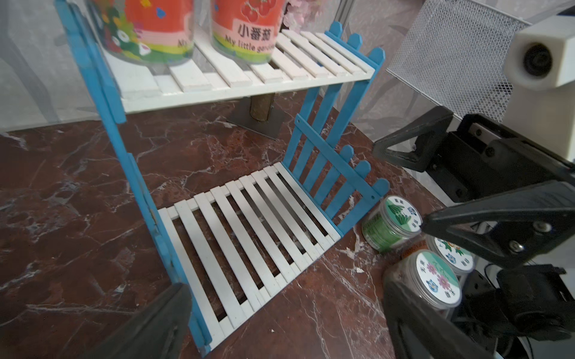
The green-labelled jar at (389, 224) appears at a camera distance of thirty-eight centimetres.
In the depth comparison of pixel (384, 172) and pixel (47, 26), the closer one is pixel (47, 26).
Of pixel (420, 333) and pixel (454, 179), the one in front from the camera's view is pixel (420, 333).
